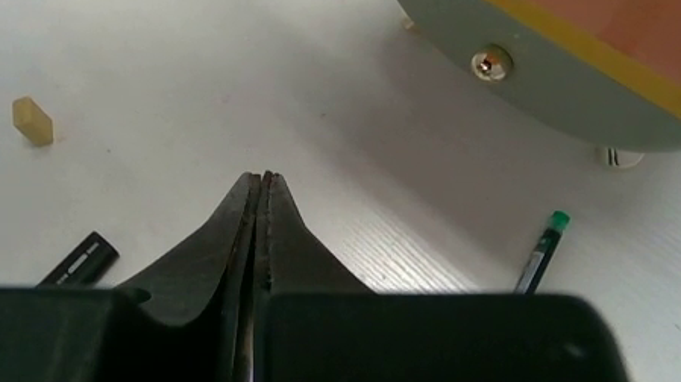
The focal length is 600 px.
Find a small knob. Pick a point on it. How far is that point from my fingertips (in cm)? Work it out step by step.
Where the fingertips would meet: pixel (261, 189), depth ≈ 14.9 cm
Small knob: pixel (490, 64), depth ≈ 33.1 cm
Ahead = object depth − fingertip depth = 33.1 − 14.9 = 18.2 cm
Right of the fingertips ≈ 12.0 cm
Down from the fingertips ≈ -4.9 cm
Total distance = √(ahead² + right² + down²) = √(18.2² + 12.0² + (-4.9)²) = 22.3 cm
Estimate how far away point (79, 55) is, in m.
0.464
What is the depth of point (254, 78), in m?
0.428
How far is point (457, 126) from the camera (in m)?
0.384
